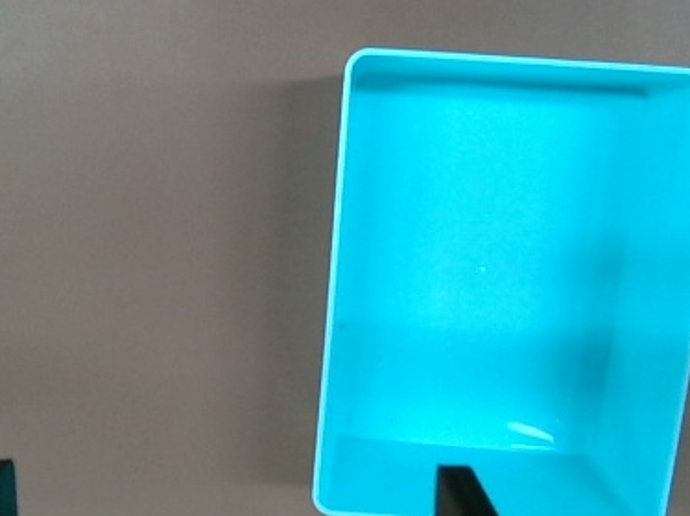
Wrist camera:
(1) Quick sanity check: is the turquoise bin @ (x=526, y=216) closer than 30 cm to the end effector tips? Return a boolean.
Solution: False
